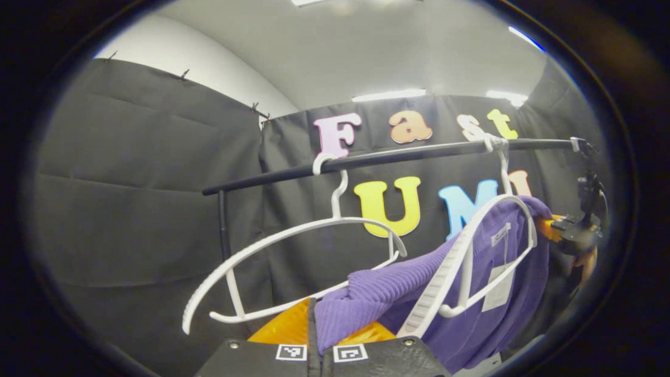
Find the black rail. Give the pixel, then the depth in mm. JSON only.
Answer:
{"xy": [389, 157], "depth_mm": 238}

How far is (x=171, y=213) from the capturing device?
56.4 cm

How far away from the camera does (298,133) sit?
47.64 inches

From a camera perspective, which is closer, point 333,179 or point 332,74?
point 333,179

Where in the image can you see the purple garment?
(395,283)

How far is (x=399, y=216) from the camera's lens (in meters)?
0.847

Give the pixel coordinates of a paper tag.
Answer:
[497, 299]

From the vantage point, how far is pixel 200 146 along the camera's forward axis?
791mm

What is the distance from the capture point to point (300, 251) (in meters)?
0.900

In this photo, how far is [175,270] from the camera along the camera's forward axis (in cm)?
49.4

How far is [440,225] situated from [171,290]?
1.179 m

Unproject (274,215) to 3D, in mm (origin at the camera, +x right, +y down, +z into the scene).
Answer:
(-335, 170, 1032)

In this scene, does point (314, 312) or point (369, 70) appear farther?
point (369, 70)

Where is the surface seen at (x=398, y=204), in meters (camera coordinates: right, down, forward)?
(0.298, 0.082, 0.862)

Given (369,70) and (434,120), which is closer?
(434,120)

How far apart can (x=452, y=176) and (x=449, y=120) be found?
45.8cm

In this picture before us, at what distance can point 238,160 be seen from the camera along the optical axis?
1030 mm

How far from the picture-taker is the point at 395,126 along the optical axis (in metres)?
1.063

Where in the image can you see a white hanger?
[474, 262]

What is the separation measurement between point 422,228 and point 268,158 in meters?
1.005

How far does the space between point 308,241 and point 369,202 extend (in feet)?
1.209
